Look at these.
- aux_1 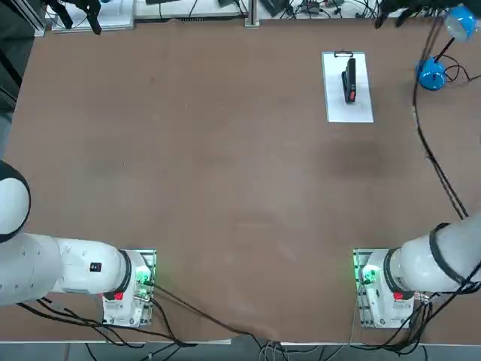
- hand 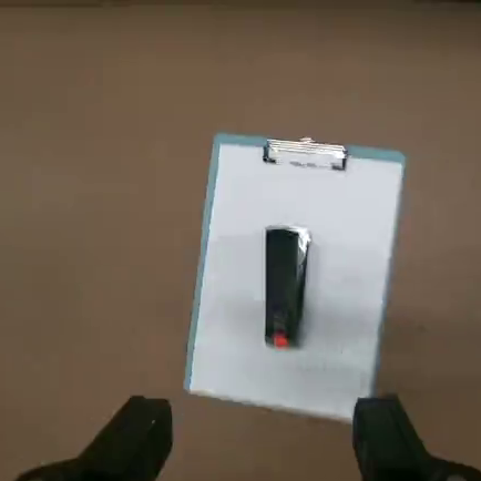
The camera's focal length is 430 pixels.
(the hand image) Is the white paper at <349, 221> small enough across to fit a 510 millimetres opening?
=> yes
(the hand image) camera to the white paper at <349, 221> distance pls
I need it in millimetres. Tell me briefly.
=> About 480 millimetres.
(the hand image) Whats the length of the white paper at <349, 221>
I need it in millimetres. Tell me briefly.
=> Looks like 308 millimetres.
